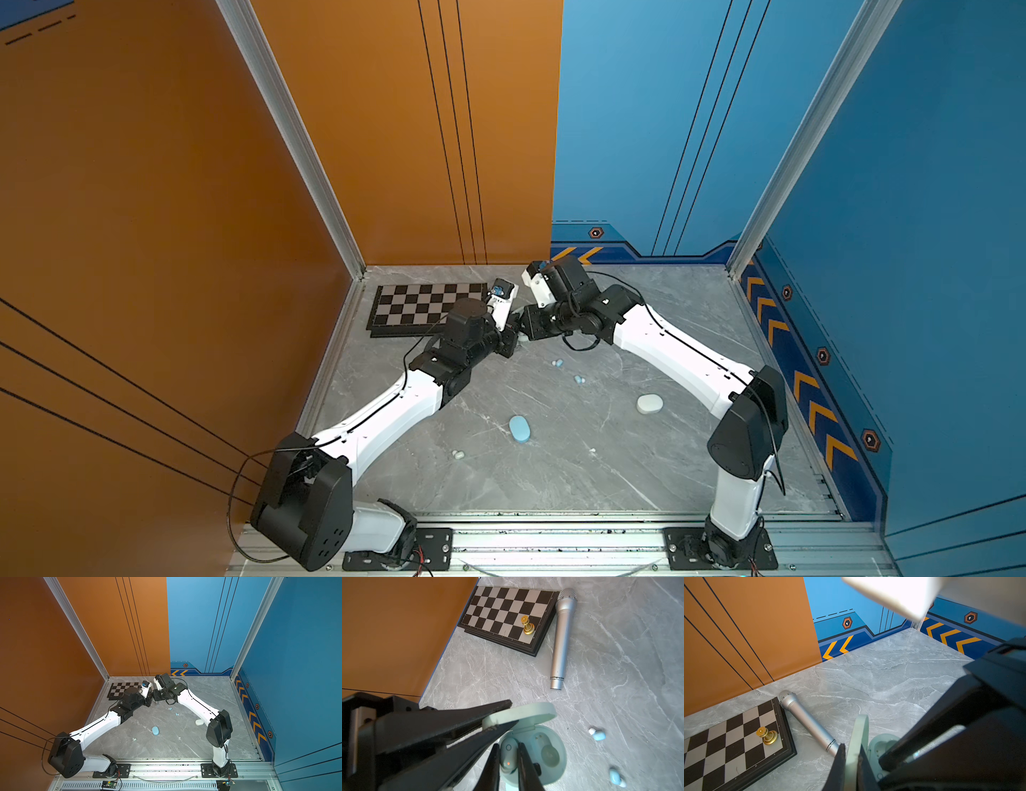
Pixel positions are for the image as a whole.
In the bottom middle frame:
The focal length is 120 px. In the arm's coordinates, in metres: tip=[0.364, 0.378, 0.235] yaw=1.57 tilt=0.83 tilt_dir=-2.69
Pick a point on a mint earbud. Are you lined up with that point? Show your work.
Mint earbud: at (508, 757)
Spot straight below the gripper: (508, 748)
Offset right in the picture ≈ 0.000 m
Offset up in the picture ≈ -0.006 m
Picture right, in the arm's axes = (cos(yaw), sin(yaw)) = (cos(1.57), sin(1.57)) = (0.001, 1.000)
Picture up, in the arm's axes = (-sin(yaw), cos(yaw)) = (-1.000, 0.001)
Move = offset right × picture right + offset up × picture up = 0.000 × (0.001, 1.000) + (-0.006) × (-1.000, 0.001) = (0.006, 0.000) m
Goal = tip + move = (0.364, 0.378) + (0.006, 0.000) = (0.370, 0.378) m
Distance to move = √(0.006² + 0.000²) = 0.006 m
Lined up (within 0.02 m)? 0.006 < 0.02, so yes
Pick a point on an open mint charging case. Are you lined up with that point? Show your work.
Open mint charging case: at (554, 773)
Spot straight below the gripper: (508, 748)
Offset right in the picture ≈ 0.032 m
Offset up in the picture ≈ -0.016 m
Picture right, in the arm's axes = (cos(yaw), sin(yaw)) = (cos(1.57), sin(1.57)) = (0.001, 1.000)
Picture up, in the arm's axes = (-sin(yaw), cos(yaw)) = (-1.000, 0.001)
Move = offset right × picture right + offset up × picture up = 0.032 × (0.001, 1.000) + (-0.016) × (-1.000, 0.001) = (0.016, 0.032) m
Goal = tip + move = (0.364, 0.378) + (0.016, 0.032) = (0.380, 0.410) m
Distance to move = √(0.016² + 0.032²) = 0.036 m
Lined up (within 0.02 m)? 0.036 ≥ 0.02, so no
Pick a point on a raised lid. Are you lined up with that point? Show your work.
Raised lid: at (519, 714)
Spot straight below the gripper: (508, 748)
Offset right in the picture ≈ 0.016 m
Offset up in the picture ≈ 0.024 m
Picture right, in the arm's axes = (cos(yaw), sin(yaw)) = (cos(1.57), sin(1.57)) = (0.001, 1.000)
Picture up, in the arm's axes = (-sin(yaw), cos(yaw)) = (-1.000, 0.001)
Move = offset right × picture right + offset up × picture up = 0.016 × (0.001, 1.000) + 0.024 × (-1.000, 0.001) = (-0.024, 0.016) m
Goal = tip + move = (0.364, 0.378) + (-0.024, 0.016) = (0.340, 0.394) m
Distance to move = √((-0.024)² + 0.016²) = 0.029 m
Lined up (within 0.02 m)? 0.029 ≥ 0.02, so no
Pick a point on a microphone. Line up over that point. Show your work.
Microphone: at (562, 638)
Spot straight below the gripper: (508, 748)
Offset right in the picture ≈ 0.054 m
Offset up in the picture ≈ 0.185 m
Picture right, in the arm's axes = (cos(yaw), sin(yaw)) = (cos(1.57), sin(1.57)) = (0.001, 1.000)
Picture up, in the arm's axes = (-sin(yaw), cos(yaw)) = (-1.000, 0.001)
Move = offset right × picture right + offset up × picture up = 0.054 × (0.001, 1.000) + 0.185 × (-1.000, 0.001) = (-0.185, 0.054) m
Goal = tip + move = (0.364, 0.378) + (-0.185, 0.054) = (0.179, 0.432) m
Distance to move = √((-0.185)² + 0.054²) = 0.193 m
Lined up before the move (within 0.02 m)? 0.193 ≥ 0.02, so no
